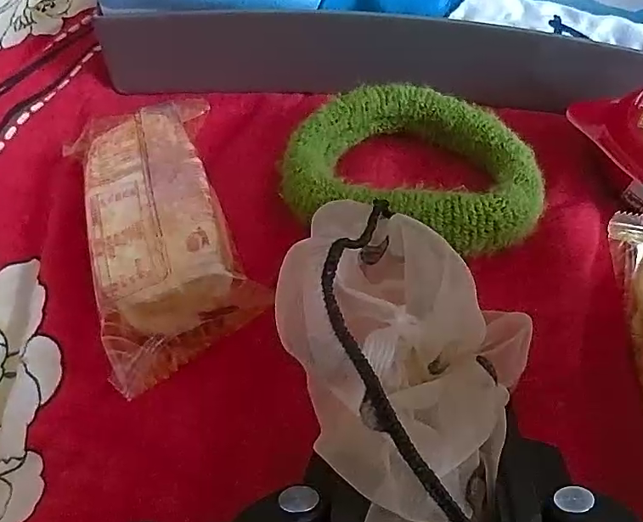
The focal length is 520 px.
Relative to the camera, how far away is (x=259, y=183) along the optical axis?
17.9 cm

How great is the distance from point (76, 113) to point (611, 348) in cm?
22.1

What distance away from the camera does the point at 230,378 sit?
14.1cm

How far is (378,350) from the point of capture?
8.9cm

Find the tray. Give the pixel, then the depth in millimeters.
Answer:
(417, 59), 187 millimeters

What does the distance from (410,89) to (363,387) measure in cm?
12.4

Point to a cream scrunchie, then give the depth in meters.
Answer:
(400, 361), 0.090 meters

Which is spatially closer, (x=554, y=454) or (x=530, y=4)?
(x=554, y=454)

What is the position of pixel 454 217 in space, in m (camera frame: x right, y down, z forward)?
(0.037, -0.012, 0.144)

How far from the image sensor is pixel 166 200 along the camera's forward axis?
0.147 m

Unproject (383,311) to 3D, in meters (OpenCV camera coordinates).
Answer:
(0.011, 0.009, 0.094)

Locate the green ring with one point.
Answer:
[413,165]

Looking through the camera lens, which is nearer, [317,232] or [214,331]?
[317,232]

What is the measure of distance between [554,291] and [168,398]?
116 millimetres

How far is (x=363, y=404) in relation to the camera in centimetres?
8.6

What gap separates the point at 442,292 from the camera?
4.03 inches

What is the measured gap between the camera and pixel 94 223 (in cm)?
14.4

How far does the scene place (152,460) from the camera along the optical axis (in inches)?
5.00

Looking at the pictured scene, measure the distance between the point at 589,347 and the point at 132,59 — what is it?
0.202 meters

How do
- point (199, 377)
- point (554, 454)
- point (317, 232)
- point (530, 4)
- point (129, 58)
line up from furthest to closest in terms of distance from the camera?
point (129, 58)
point (530, 4)
point (199, 377)
point (317, 232)
point (554, 454)
